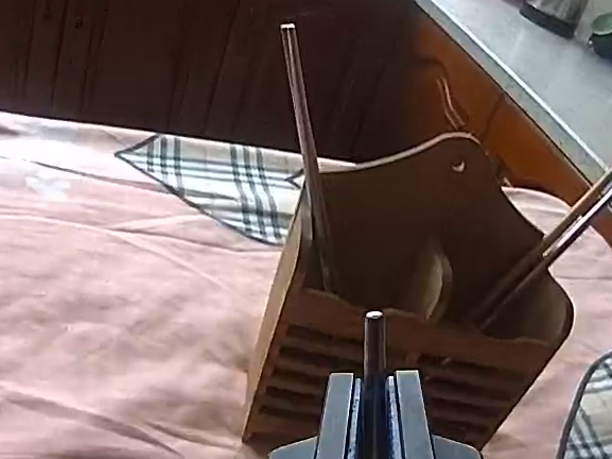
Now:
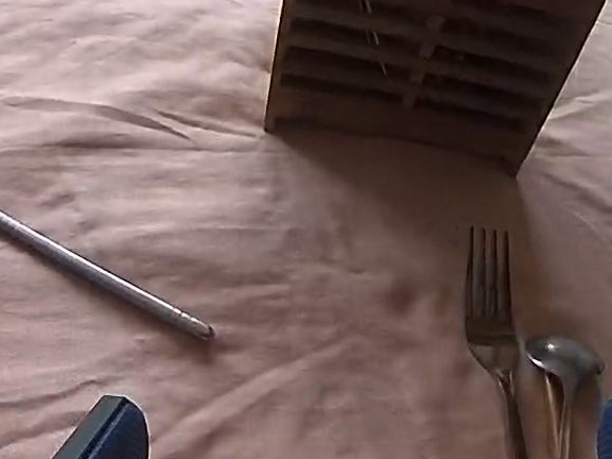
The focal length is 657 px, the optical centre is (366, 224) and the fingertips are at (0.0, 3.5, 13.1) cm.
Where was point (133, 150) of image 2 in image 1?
out of view
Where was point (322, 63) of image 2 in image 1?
[299, 400]
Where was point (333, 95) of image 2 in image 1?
[307, 422]
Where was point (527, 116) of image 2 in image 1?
[477, 437]
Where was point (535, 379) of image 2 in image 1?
out of view
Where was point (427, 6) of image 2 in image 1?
[396, 364]
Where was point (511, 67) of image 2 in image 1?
[466, 406]
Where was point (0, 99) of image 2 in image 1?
[3, 393]
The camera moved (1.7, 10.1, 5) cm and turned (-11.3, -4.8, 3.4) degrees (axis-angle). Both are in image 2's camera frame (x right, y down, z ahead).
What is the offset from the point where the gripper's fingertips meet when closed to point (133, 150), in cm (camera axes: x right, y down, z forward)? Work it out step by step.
In image 1: out of view, so can't triangulate
Depth ≈ 28.7 cm
Right of the camera ≈ -10.7 cm
Down from the camera ≈ -3.4 cm
Offset = (right, down, depth) − fingertips = (-10.7, -3.4, 28.7) − (0.0, 3.5, 13.1) = (-10.7, -6.9, 15.6) cm
If I closed now, would that point be between the fingertips? no
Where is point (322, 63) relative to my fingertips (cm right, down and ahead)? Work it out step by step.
In image 1: (299, 400)
Lens distortion: small
Corrected for the turn = (299, 400) rotated by (11.3, 4.8, -3.4) degrees = (362, 268)
Shift in y = 268 − 63 = 205 px
Pixels from centre = 268 − 224 = 44 px
Depth = (focal length × move down − pixels from centre × move ahead) ÷ shift = (657 × 10.1 − 44 × 5) ÷ 205 = (6635.7 − 220) ÷ 205 = 6415.7 ÷ 205 = 31.3 cm
Right of the camera ≈ -2.1 cm
Down from the camera ≈ -7.9 cm
Offset = (right, down, depth) − fingertips = (-2.1, -7.9, 31.3) − (0.0, 3.5, 13.1) = (-2.1, -11.4, 18.2) cm
If I closed now, would that point be between the fingertips? no
